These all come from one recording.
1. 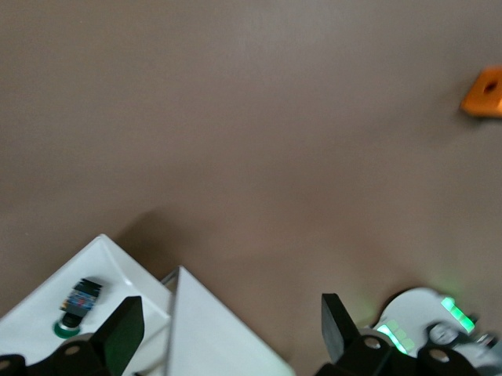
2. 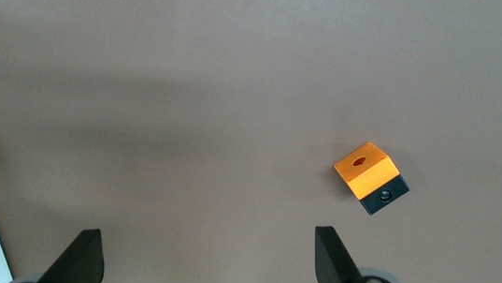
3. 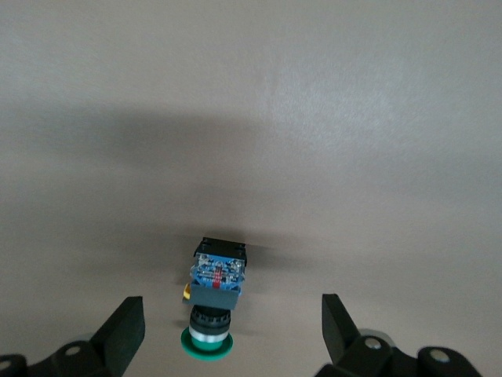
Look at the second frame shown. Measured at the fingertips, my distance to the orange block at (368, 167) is 0.42 m.
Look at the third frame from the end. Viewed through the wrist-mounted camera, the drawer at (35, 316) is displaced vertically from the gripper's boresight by 0.16 m down.
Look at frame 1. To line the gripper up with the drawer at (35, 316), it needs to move 0.30 m to the left.
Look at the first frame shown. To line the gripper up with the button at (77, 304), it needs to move 0.23 m to the left.
